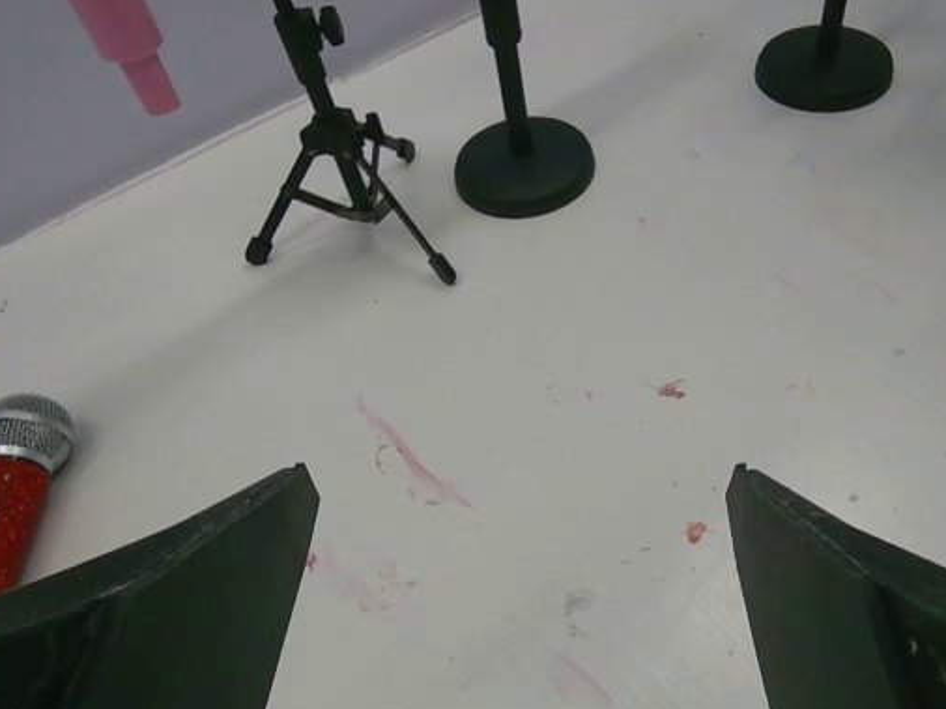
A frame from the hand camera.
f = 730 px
**Question:** What is the fingertip distance to the tripod stand at x=335, y=135?
**Answer:** about 40.3 cm

**Question:** The glossy red microphone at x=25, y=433: still ahead of the fingertips after they advance 7.8 cm in the direction they face? Answer yes or no.
**Answer:** yes

**Question:** What lateral correction lines the TCP up with the glossy red microphone?
**Answer:** left by 30.0 cm

